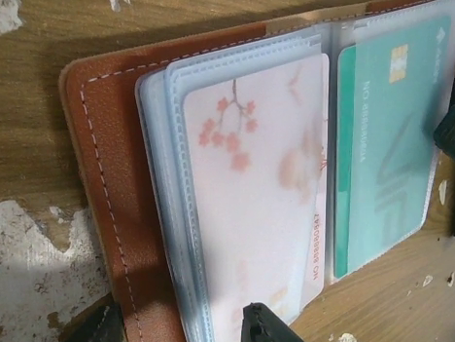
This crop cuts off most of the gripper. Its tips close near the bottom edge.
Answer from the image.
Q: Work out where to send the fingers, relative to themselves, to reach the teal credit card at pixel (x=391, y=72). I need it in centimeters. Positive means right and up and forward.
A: 6.7, 5.4, 5.4
